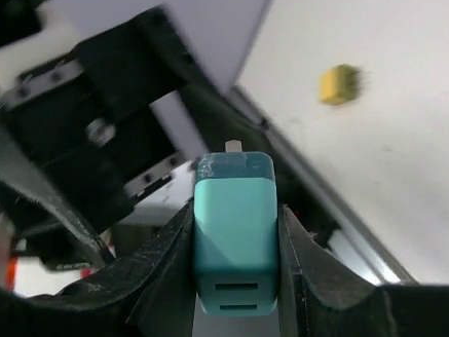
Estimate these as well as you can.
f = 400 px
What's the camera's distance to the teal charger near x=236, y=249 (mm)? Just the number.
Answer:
119
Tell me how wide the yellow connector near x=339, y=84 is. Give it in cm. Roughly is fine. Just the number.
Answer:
5
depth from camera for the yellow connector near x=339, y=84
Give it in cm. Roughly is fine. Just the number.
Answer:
50
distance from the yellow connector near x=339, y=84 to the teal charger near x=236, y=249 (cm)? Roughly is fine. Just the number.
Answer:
42
